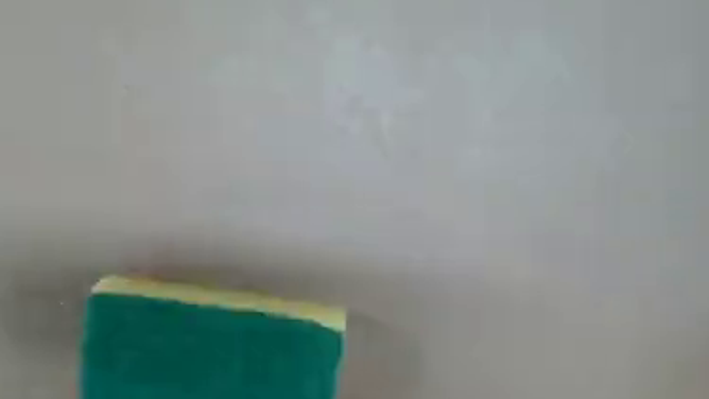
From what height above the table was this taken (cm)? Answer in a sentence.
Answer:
The lens's height over the table is 21.1cm.
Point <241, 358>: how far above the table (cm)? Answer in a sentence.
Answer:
Measured up from the table, point <241, 358> is at 2.9cm.
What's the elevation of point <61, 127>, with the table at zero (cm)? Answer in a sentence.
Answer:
Relative to the table, the height of point <61, 127> is 0.0cm.
